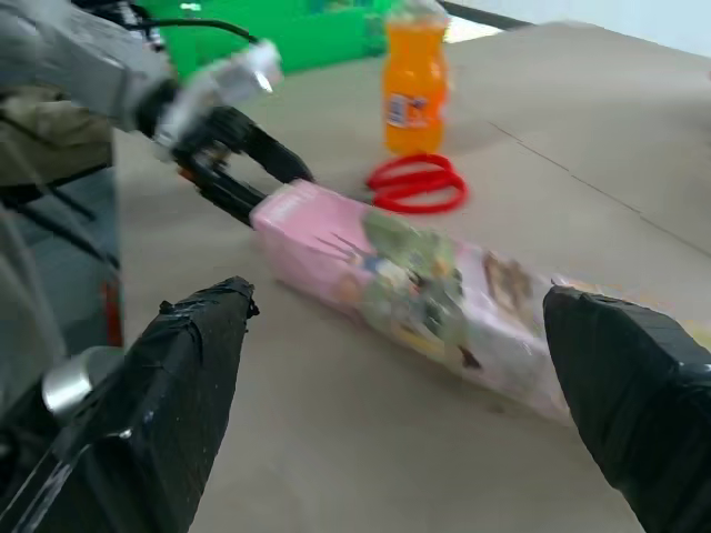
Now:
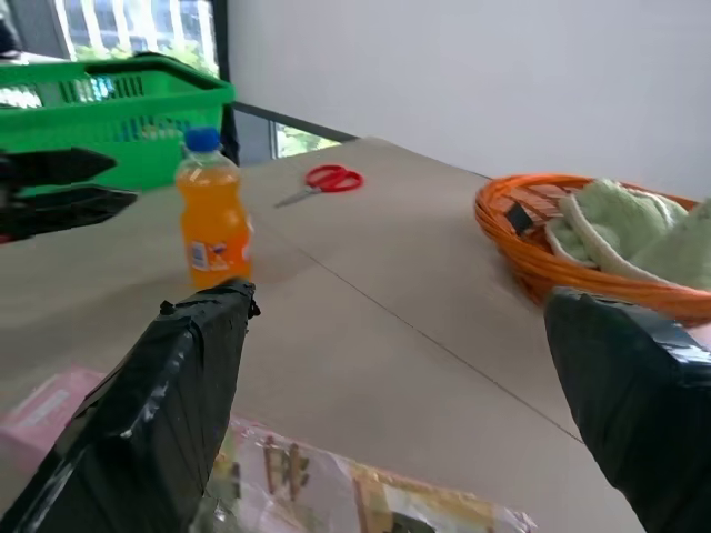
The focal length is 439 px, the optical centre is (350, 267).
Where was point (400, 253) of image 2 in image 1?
[603, 131]
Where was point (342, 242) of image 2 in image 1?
[534, 118]
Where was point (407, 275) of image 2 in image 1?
[611, 152]
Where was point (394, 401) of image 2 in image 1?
[601, 261]
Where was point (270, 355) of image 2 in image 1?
[464, 208]
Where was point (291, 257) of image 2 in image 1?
[479, 128]
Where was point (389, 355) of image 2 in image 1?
[593, 221]
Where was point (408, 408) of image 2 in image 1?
[617, 268]
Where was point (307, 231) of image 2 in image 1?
[494, 106]
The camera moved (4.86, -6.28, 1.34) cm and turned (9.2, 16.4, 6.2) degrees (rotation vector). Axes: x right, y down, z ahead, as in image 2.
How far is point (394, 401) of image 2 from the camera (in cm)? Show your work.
Match in image 1: (601, 261)
Lens distortion: small
Without the rotation = (601, 261) rotated by (-9.2, -16.4, -6.2) degrees = (457, 311)
Shift in y = 311 - 401 = -90 px
Pixels from centre = 311 - 267 = 44 px
Depth = (focal length · move down - pixels from centre · move ahead) / shift = (439 · (-6.28) - 44 · 1.34) / (-90) = (-2756.92 - 58.96) / (-90) = -2815.88 / (-90) = 31.3 cm
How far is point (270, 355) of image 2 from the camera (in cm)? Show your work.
Match in image 1: (464, 208)
Lens distortion: small
Without the rotation = (464, 208) rotated by (-9.2, -16.4, -6.2) degrees = (332, 275)
Shift in y = 275 - 355 = -80 px
Pixels from centre = 275 - 267 = 8 px
Depth = (focal length · move down - pixels from centre · move ahead) / shift = (439 · (-6.28) - 8 · 1.34) / (-80) = (-2756.92 - 10.72) / (-80) = -2767.64 / (-80) = 34.6 cm
